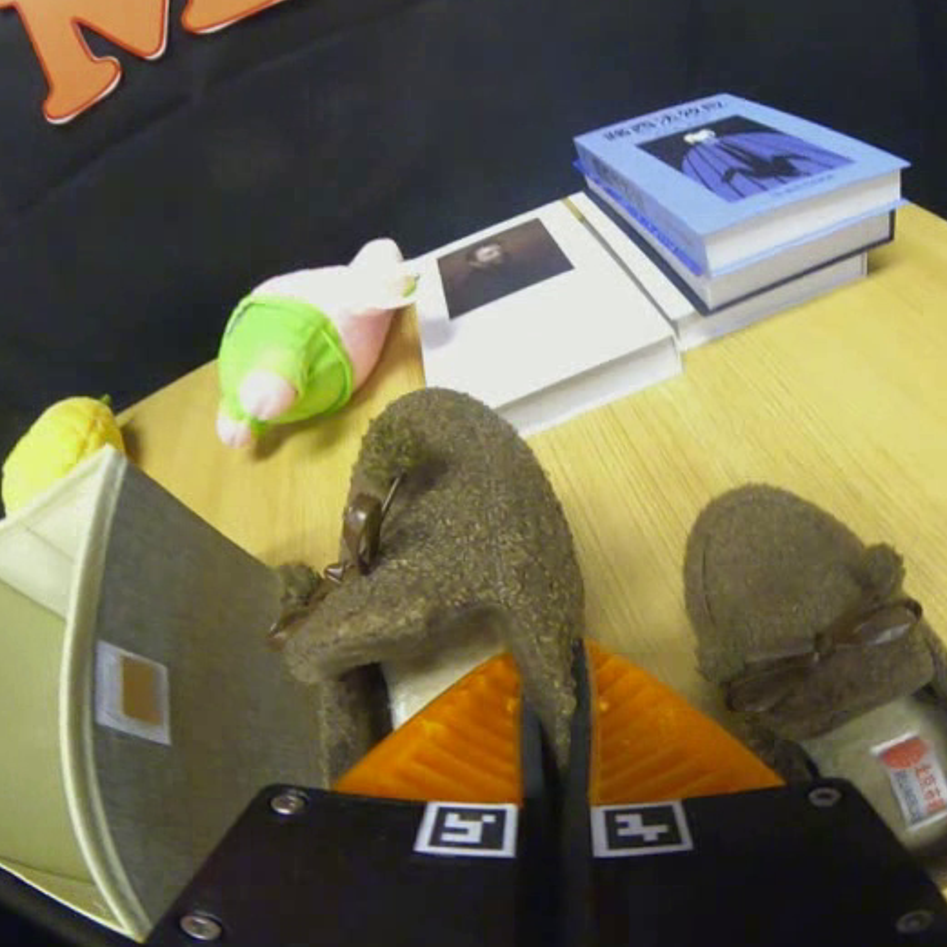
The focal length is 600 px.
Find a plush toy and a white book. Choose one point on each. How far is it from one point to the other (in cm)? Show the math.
Plush toy: at (302, 337), depth ≈ 38.8 cm
White book: at (546, 333), depth ≈ 39.0 cm
Gap in the image plane ≈ 17.1 cm
Depth gap = 39.0 − 38.8 = 0.2 cm
Total distance = √(gap in the image plane² + depth gap²) = √(17.1² + 0.2²) = 17.1 cm
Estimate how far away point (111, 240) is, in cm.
56.8
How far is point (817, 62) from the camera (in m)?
0.609
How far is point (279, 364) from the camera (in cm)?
37.6
